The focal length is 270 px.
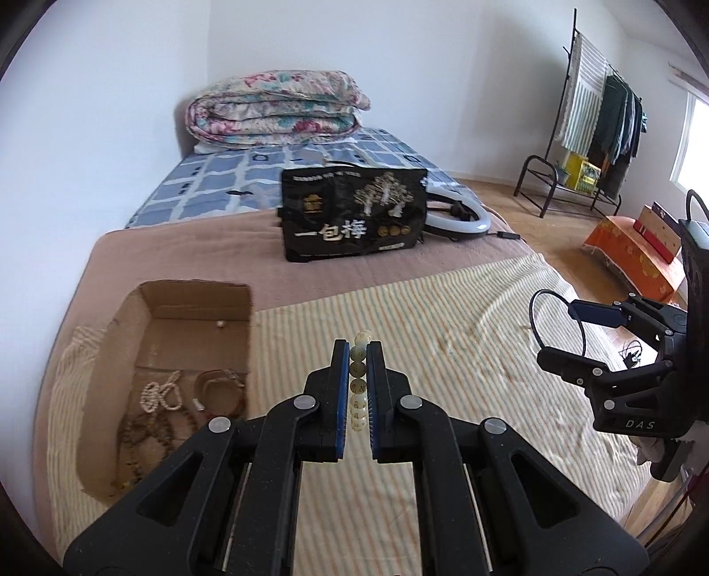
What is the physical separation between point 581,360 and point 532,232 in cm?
158.2

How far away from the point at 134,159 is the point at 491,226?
96.6 centimetres

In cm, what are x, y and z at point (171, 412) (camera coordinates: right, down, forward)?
(-19.3, 14.0, 21.3)

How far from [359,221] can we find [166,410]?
370 millimetres

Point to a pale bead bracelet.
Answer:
(359, 381)

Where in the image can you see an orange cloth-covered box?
(634, 257)

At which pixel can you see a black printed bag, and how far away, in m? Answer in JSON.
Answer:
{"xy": [355, 213], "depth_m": 0.413}

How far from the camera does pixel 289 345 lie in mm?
309

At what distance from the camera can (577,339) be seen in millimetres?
347

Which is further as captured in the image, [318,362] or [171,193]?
[171,193]

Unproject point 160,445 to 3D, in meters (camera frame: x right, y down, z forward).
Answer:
(-0.191, 0.163, 0.178)

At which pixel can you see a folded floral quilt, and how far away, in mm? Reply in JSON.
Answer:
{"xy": [275, 107], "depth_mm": 874}

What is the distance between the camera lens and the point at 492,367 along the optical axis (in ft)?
1.008

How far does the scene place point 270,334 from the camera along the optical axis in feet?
1.041

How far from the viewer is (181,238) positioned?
17.30 inches

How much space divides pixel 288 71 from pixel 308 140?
12.55 inches

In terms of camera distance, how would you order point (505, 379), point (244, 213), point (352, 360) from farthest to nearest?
1. point (244, 213)
2. point (505, 379)
3. point (352, 360)

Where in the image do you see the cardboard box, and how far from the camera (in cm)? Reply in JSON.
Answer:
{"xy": [146, 306], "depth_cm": 27.9}

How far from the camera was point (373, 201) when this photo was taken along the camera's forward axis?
411 mm

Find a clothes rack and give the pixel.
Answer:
(594,120)

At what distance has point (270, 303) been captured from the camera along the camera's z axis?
35.5 cm

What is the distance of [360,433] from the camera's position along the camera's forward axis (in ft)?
0.781
